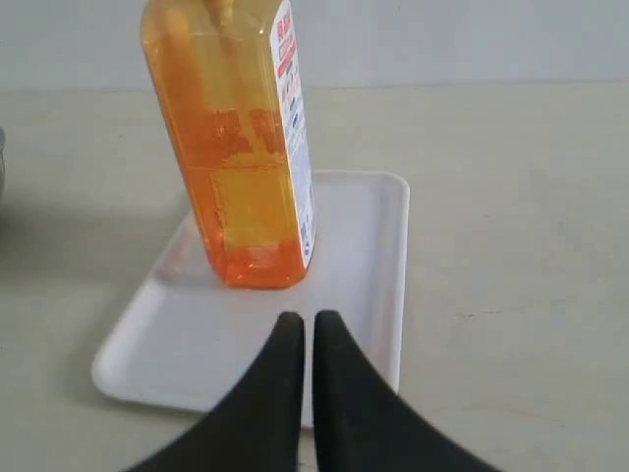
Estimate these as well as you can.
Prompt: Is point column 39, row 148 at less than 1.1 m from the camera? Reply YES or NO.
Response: YES

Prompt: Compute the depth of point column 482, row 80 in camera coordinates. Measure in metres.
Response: 0.632 m

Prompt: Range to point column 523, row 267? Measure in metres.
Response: 0.366 m

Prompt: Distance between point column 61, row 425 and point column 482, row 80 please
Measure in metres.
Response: 0.585 m

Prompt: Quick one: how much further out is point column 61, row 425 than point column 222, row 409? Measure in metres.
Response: 0.220 m

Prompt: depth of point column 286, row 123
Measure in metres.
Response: 0.298 m

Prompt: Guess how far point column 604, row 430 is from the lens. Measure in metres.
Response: 0.264 m

